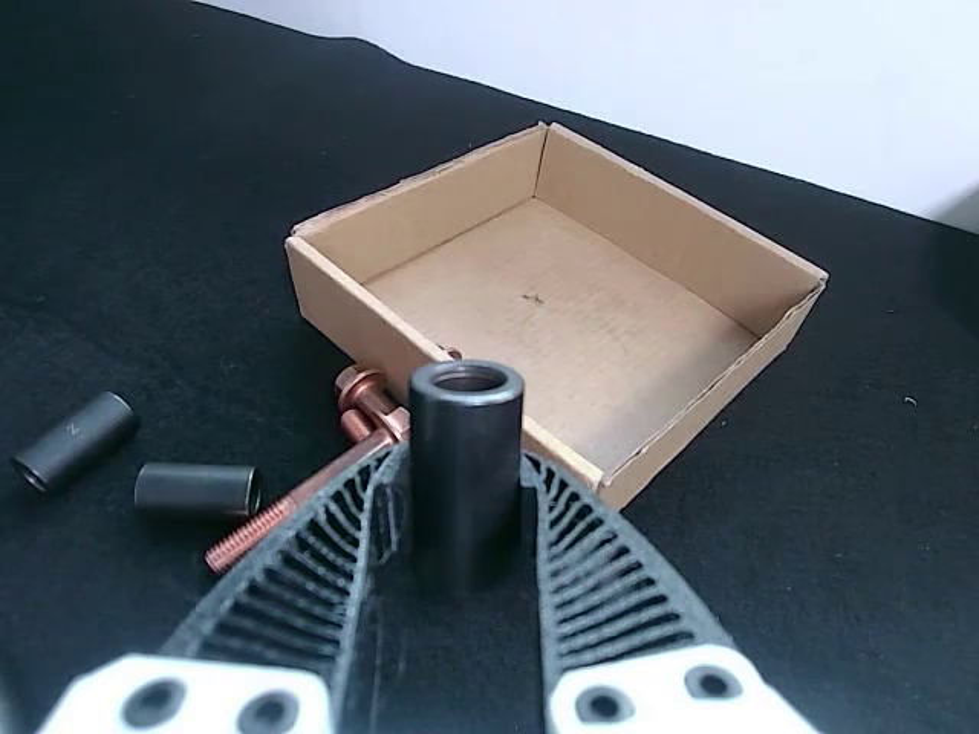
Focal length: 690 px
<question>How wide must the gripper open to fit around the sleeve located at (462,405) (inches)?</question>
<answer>0.7</answer>
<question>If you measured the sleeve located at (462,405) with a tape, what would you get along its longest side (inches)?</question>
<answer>1.6</answer>
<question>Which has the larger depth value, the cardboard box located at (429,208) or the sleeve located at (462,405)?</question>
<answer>cardboard box</answer>
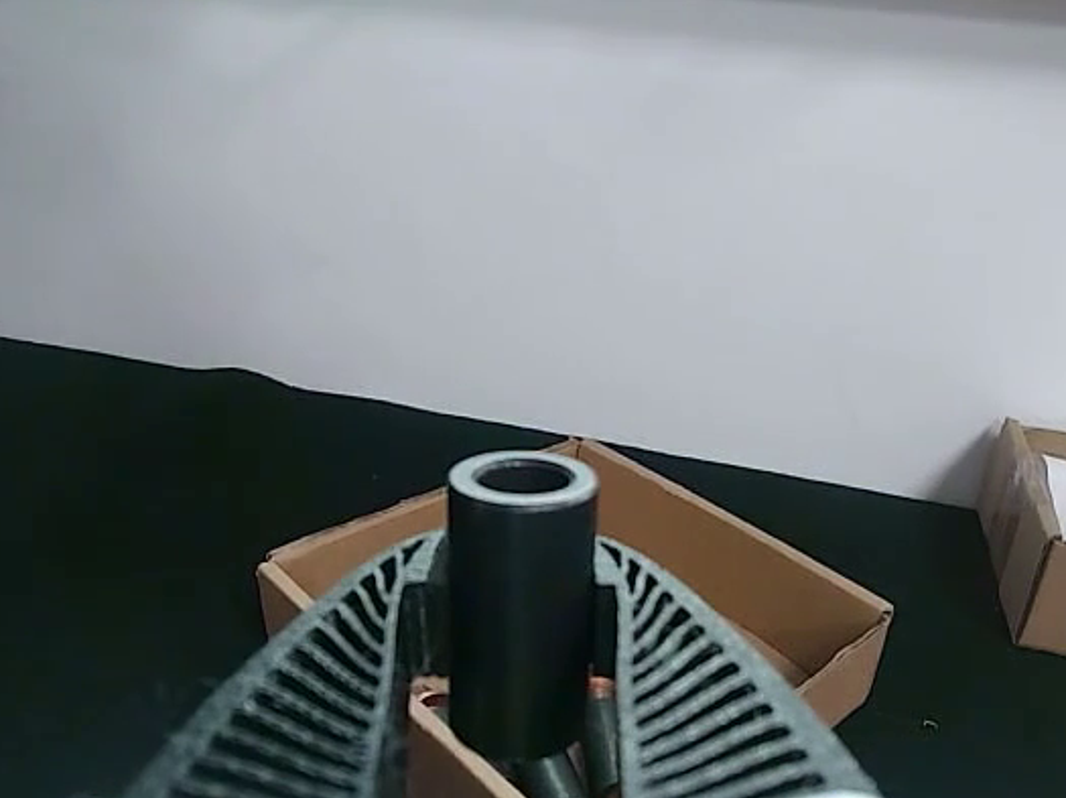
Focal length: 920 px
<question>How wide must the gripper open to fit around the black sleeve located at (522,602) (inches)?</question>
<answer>0.7</answer>
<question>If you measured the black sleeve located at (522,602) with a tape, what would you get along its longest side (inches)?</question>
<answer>1.6</answer>
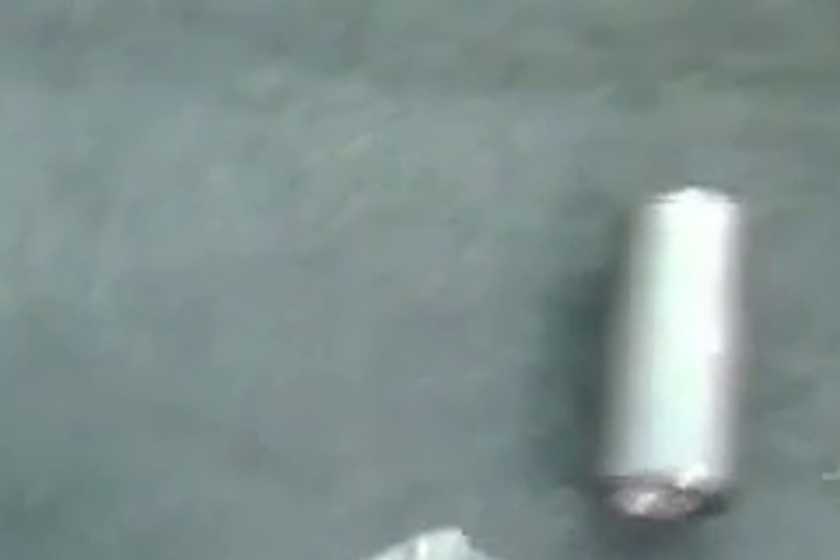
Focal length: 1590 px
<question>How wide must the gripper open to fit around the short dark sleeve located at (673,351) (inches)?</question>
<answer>0.6</answer>
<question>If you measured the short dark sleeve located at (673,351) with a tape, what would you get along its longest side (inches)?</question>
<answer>1.6</answer>
